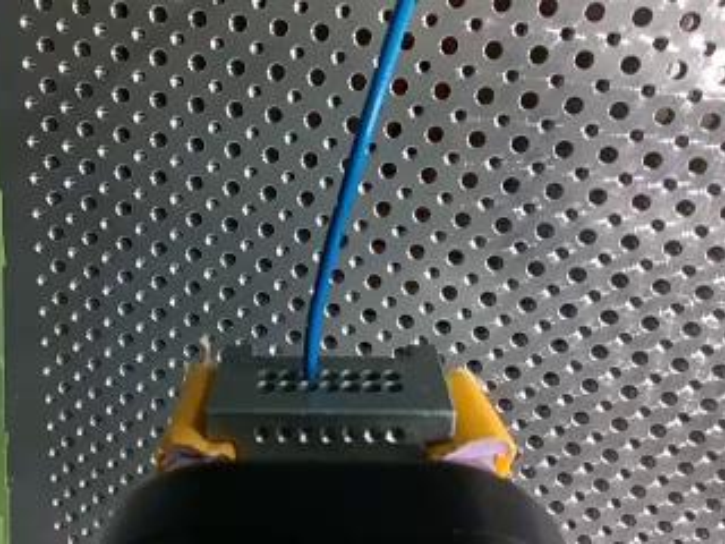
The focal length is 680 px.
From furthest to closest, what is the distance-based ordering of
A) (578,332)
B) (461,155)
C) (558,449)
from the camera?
(558,449)
(578,332)
(461,155)

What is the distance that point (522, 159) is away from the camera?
1.096 ft

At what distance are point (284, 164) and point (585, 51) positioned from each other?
14.9 centimetres

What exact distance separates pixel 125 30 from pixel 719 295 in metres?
0.318

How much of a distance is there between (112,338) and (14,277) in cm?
6.6

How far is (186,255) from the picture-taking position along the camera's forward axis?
14.60 inches

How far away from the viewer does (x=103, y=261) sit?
378mm

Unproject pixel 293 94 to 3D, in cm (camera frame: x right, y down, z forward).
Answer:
(-3.4, -8.7, 33.7)

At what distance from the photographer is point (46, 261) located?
38.2 cm

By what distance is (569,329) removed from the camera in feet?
1.184

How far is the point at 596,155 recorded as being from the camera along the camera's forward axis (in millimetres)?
330

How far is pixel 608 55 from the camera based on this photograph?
31.5cm

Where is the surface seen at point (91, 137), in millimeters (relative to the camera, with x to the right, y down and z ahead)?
(-142, -71, 354)

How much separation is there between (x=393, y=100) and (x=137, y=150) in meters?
0.136

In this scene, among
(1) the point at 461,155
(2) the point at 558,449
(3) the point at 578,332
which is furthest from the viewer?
(2) the point at 558,449

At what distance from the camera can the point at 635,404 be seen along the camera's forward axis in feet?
1.217

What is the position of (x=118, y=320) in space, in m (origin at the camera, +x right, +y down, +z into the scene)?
(-0.142, 0.028, 0.390)

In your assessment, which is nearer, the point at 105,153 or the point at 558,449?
the point at 105,153

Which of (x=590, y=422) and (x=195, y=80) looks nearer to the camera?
(x=195, y=80)

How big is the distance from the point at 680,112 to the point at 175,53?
23.8 cm

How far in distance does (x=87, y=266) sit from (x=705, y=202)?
0.321m

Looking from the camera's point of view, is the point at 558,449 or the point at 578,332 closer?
the point at 578,332

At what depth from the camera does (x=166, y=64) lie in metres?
0.338
